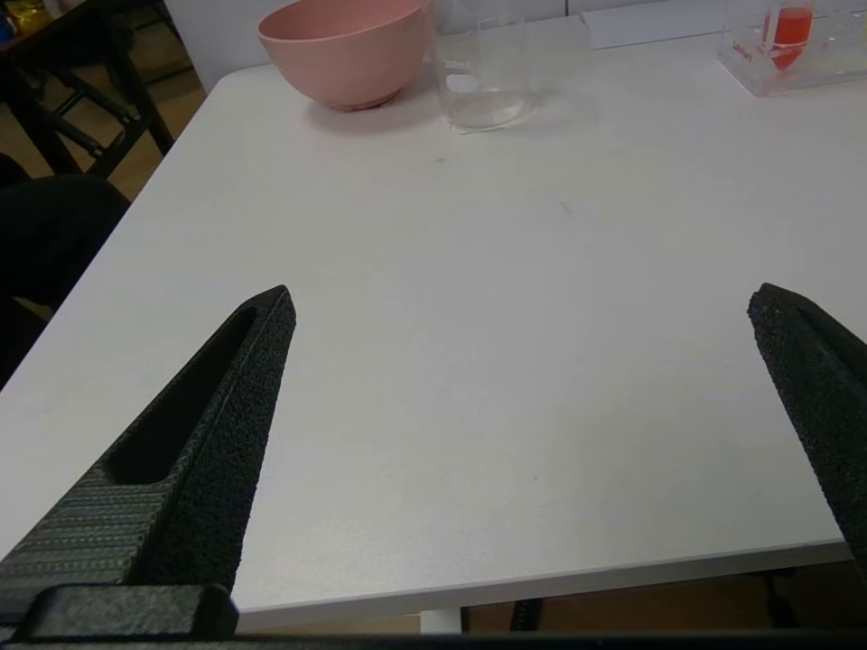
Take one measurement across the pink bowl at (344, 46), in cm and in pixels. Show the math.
Real size ≈ 12.6 cm
Edges: (269, 55), (424, 55)
Size in the image = 424 - 269 = 155 px
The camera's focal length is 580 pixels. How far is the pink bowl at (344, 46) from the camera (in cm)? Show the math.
Distance from the camera = focal length * real size / size in the image = 580 * 12.6 / 155 = 47.1 cm
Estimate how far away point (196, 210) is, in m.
0.42
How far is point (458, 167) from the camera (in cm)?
41.3
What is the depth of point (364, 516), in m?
0.24
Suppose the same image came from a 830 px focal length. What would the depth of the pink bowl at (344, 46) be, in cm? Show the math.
Distance from the camera = focal length * real size / size in the image = 830 * 12.6 / 155 = 67.5 cm
